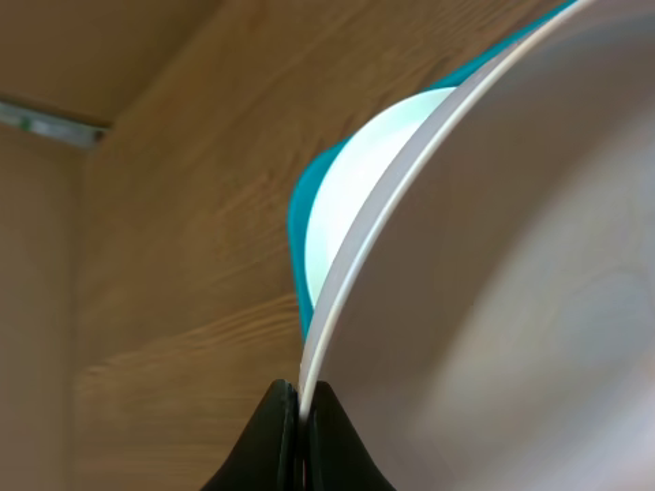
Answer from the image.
How far does the spot at x=60, y=359 lie from the point of view of this shot? Use a full sentence.
=> Measured from the camera, the spot at x=60, y=359 is 0.650 metres away.
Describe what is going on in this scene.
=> Two dark gripper fingers are at the rim of a large pale round dish that fills much of the right side. Behind it, a white rounded shape sits against a teal object on a brown wood-grain surface. A metal strip shows at the left edge, and the background is blurry.
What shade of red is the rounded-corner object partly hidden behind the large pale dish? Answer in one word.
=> Teal
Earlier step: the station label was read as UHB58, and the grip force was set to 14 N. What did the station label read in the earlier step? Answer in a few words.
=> It read UHB58.
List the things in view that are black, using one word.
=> Gripper
